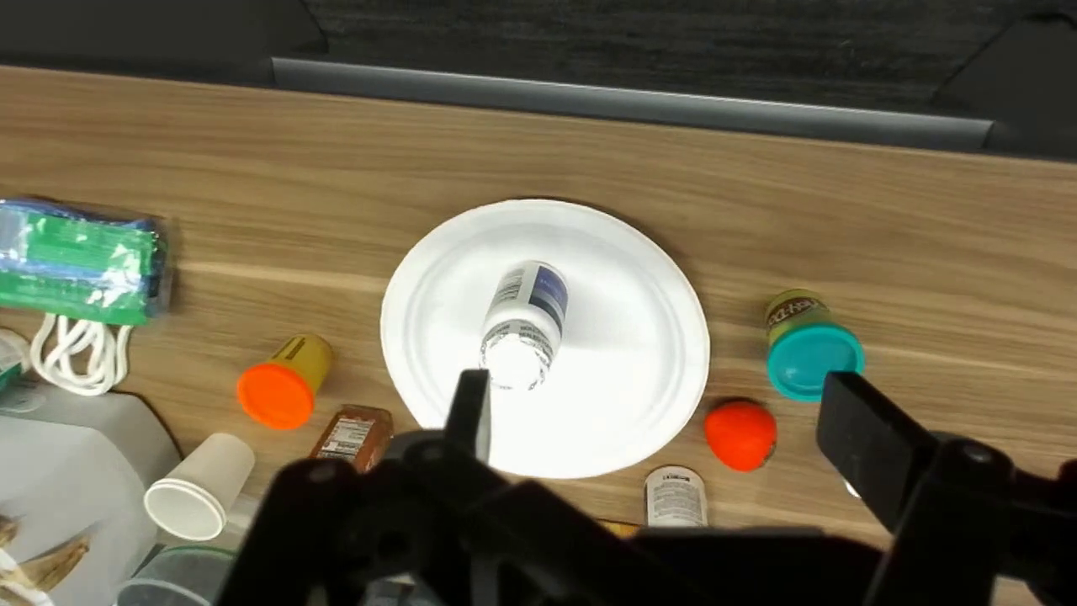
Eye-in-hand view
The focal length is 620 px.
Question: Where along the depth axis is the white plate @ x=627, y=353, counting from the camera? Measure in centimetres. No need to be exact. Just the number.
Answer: 42

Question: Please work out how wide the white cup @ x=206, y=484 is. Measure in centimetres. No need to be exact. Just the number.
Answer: 5

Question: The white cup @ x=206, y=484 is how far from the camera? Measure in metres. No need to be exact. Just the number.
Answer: 0.47

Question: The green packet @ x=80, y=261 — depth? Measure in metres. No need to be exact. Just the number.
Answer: 0.40

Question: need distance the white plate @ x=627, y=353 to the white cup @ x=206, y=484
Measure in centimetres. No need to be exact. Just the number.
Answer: 33

